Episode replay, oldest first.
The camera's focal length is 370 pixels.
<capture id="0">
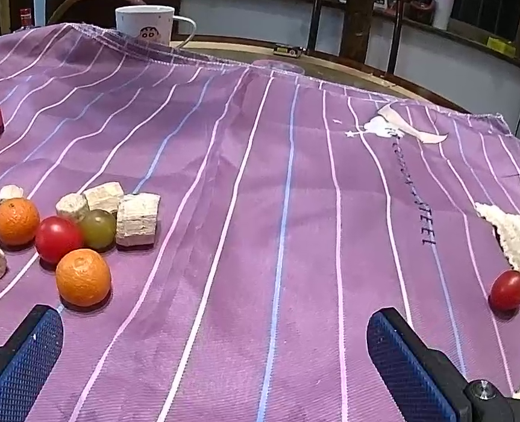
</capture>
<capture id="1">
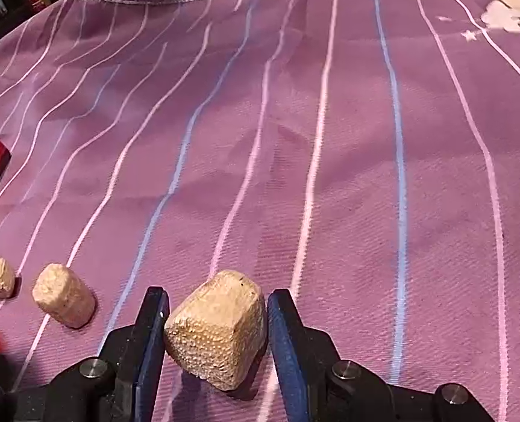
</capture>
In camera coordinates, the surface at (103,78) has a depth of 329 mm.
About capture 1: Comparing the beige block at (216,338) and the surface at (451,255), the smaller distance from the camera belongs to the beige block at (216,338).
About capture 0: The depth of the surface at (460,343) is 215 mm.
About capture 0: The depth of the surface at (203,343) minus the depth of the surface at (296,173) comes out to -153 mm.
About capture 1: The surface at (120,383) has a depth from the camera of 72 mm.
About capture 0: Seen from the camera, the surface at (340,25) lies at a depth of 1434 mm.
